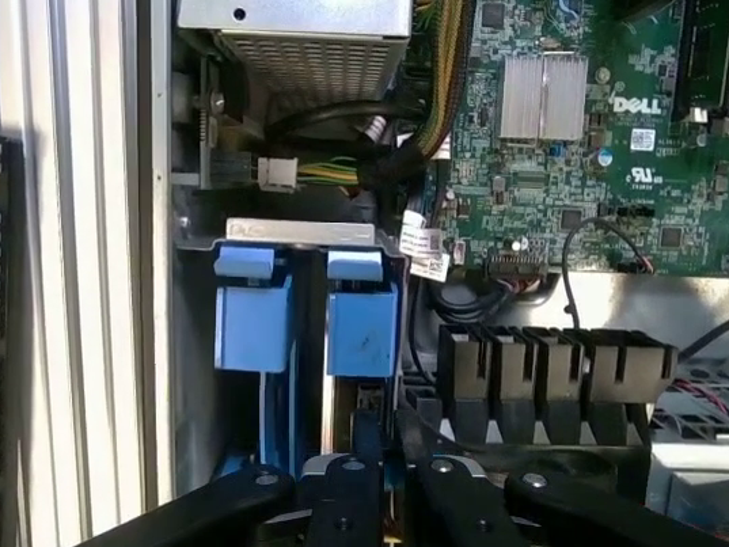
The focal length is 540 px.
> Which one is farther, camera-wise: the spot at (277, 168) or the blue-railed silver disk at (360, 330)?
spot at (277, 168)
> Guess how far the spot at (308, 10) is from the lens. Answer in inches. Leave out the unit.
5.5
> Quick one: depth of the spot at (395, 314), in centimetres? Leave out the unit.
16.6
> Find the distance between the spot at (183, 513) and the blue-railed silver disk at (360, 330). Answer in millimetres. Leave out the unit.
85
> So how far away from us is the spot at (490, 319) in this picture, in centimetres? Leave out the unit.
31.8
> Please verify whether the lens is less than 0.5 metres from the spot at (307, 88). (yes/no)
yes
